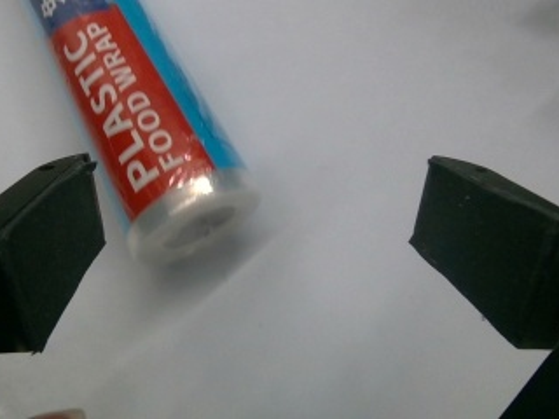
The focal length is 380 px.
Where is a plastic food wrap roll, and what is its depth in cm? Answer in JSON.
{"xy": [163, 175], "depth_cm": 13.9}
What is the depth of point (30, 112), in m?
0.21
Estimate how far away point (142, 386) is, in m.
0.16
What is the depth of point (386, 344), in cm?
17.6
